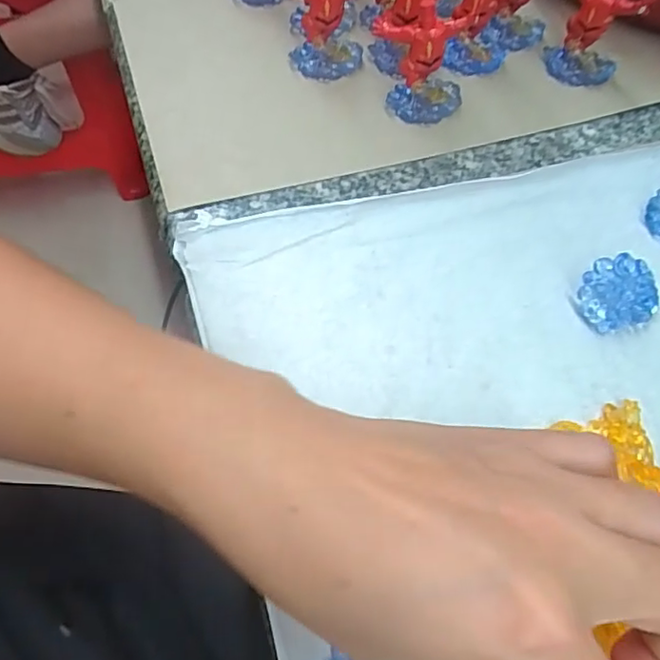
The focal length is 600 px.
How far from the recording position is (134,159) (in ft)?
3.71

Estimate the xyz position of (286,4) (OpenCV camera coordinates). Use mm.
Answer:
(-25, -189, 350)

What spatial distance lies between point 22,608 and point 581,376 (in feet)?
0.84

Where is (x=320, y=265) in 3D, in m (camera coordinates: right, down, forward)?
(-0.004, -0.028, 0.260)

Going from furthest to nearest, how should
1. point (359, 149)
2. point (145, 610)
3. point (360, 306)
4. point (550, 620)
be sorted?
point (359, 149)
point (145, 610)
point (360, 306)
point (550, 620)

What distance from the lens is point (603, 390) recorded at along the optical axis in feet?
0.78

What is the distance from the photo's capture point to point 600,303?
9.85 inches

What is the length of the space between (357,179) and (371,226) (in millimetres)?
30

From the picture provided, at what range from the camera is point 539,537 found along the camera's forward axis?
0.457ft

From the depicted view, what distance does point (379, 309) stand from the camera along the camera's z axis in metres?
0.25

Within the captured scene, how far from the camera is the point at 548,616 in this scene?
0.418 ft

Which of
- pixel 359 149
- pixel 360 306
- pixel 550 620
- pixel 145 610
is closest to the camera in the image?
pixel 550 620

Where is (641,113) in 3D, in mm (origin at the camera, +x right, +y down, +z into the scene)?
(163, -113, 315)

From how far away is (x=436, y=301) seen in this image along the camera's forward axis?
254mm

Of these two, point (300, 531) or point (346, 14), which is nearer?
point (300, 531)

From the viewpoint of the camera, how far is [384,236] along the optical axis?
269mm

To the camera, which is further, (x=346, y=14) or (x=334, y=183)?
(x=346, y=14)

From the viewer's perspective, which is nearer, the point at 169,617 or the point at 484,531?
the point at 484,531

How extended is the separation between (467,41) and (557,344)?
0.589 ft

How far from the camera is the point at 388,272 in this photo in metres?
0.26

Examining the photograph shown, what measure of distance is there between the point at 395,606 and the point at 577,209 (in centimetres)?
21.6

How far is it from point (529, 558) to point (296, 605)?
0.06 m
